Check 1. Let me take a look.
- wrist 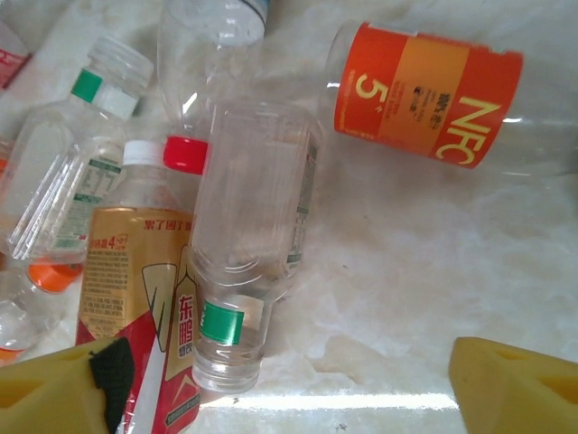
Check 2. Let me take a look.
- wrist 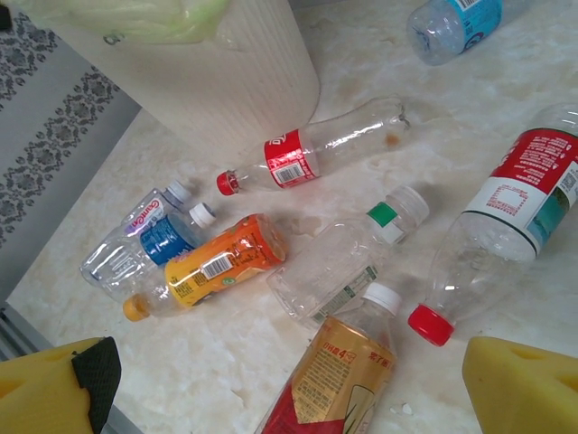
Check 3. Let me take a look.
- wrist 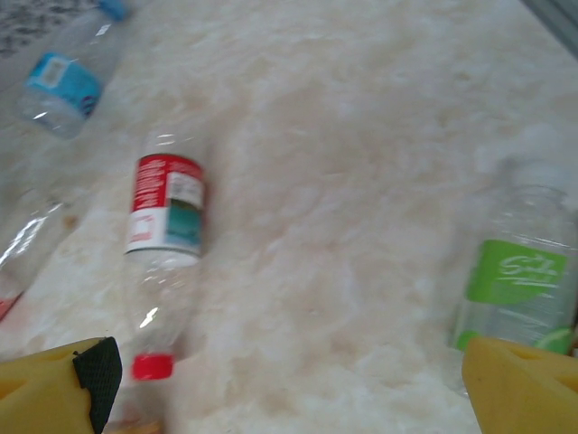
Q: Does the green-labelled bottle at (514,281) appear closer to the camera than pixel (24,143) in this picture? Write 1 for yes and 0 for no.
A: 1
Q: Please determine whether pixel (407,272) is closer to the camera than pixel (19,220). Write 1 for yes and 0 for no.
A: 1
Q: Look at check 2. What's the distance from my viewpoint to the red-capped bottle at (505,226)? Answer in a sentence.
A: The distance from the camera to the red-capped bottle at (505,226) comes out to 261 millimeters.
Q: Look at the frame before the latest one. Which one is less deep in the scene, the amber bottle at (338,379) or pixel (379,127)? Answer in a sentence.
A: Comparing the amber bottle at (338,379) and pixel (379,127), the smaller distance from the camera belongs to the amber bottle at (338,379).
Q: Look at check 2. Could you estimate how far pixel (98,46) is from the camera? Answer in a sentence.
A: From where the picture was taken, pixel (98,46) is about 342 millimeters away.
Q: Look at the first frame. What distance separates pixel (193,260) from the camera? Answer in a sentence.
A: Measured from the camera, pixel (193,260) is 194 millimeters away.
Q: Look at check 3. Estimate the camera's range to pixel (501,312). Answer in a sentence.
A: From the lens, pixel (501,312) is about 204 millimeters away.
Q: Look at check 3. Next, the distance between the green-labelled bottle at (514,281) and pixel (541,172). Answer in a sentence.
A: Measured point to point, the green-labelled bottle at (514,281) and pixel (541,172) are 120 millimeters apart.
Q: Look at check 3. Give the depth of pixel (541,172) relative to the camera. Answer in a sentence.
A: The distance from the camera to pixel (541,172) comes out to 275 millimeters.
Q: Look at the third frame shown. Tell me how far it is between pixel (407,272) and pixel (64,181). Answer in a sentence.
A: Taking depth into account, pixel (407,272) and pixel (64,181) are 419 millimeters apart.
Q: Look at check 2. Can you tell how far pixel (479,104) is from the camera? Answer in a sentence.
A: The scene depth at pixel (479,104) is 392 millimeters.
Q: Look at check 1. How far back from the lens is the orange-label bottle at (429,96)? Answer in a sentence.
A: In camera coordinates, the orange-label bottle at (429,96) has a depth of 160 millimeters.
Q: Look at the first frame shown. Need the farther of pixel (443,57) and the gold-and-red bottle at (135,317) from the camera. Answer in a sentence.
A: Of the two, pixel (443,57) and the gold-and-red bottle at (135,317), the farther is the gold-and-red bottle at (135,317).
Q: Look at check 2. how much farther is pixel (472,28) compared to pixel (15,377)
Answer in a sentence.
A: The front-to-back separation from pixel (15,377) back to pixel (472,28) is 328 millimeters.
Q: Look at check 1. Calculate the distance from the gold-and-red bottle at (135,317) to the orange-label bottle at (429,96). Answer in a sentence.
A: The real-world distance between the gold-and-red bottle at (135,317) and the orange-label bottle at (429,96) is approximately 187 millimeters.
